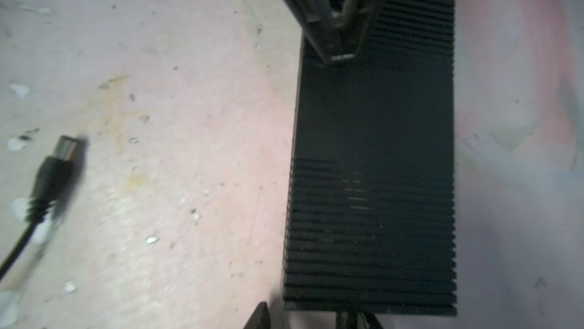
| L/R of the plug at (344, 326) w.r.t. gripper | right |
